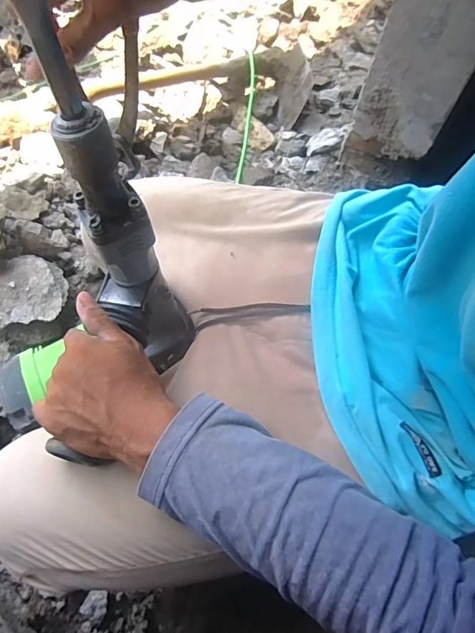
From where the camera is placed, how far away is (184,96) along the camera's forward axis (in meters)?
0.992

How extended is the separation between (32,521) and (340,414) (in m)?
0.286

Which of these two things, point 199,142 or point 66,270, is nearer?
point 66,270

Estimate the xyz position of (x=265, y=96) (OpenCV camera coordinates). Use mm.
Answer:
(64, -545, 1065)

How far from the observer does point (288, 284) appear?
47.7 cm

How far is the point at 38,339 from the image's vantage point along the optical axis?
0.609 metres

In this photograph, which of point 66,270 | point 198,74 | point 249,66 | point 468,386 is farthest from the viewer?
point 249,66

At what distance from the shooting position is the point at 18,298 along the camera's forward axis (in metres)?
0.592

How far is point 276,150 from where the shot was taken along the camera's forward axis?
1.016 metres

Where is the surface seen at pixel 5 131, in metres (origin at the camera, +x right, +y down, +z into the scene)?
(-0.448, -0.359, 0.765)

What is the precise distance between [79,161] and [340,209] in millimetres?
277

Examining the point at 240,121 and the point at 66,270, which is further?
the point at 240,121

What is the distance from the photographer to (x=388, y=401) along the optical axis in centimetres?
40.1

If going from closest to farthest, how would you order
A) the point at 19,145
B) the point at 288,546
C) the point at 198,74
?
the point at 288,546, the point at 19,145, the point at 198,74

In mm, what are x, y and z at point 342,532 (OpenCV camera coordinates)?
(70, 150, 321)

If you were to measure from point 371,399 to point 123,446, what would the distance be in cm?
21.5

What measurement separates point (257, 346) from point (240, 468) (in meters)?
0.153

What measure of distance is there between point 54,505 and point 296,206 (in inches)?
15.70

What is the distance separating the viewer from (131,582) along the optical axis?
36.5cm

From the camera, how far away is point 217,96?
3.396 ft

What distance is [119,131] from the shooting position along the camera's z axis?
0.349 meters

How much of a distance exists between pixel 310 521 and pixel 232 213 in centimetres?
33.6

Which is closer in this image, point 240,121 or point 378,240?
point 378,240
